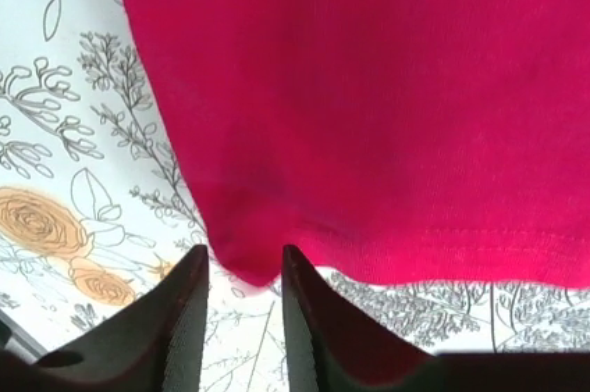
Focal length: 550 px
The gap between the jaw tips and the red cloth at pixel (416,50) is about 7 centimeters.
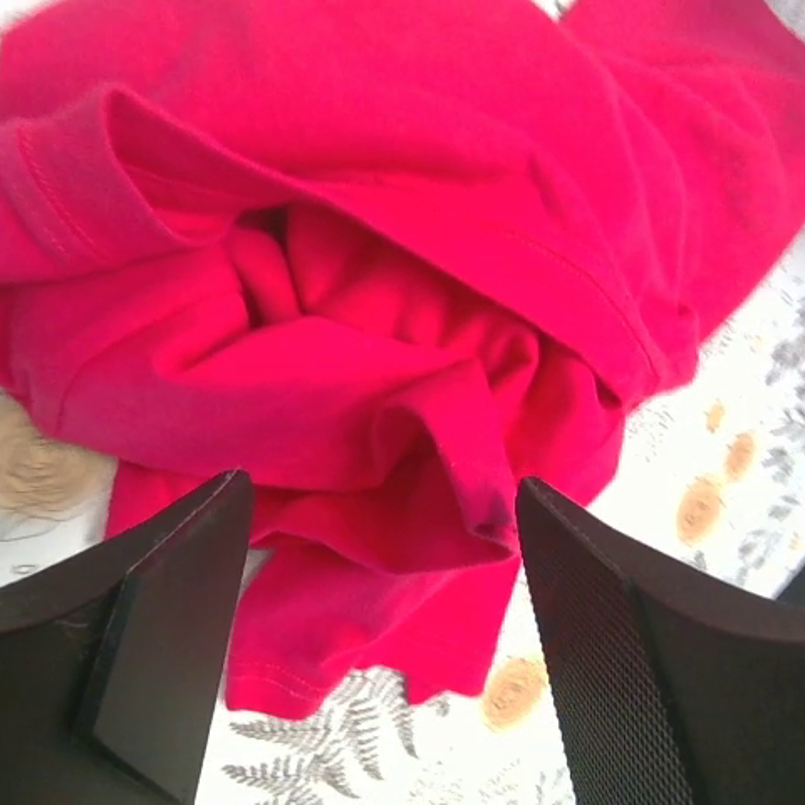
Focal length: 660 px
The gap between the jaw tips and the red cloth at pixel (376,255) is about 8 centimeters.
